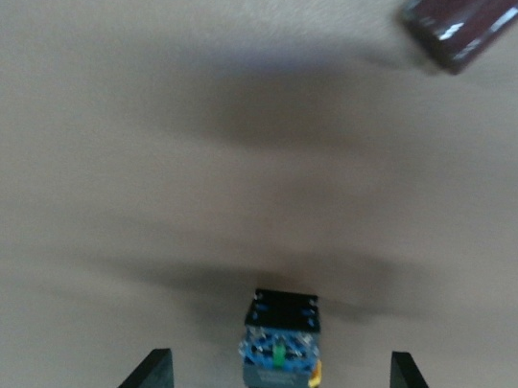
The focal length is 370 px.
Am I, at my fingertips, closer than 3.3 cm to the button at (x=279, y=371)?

yes

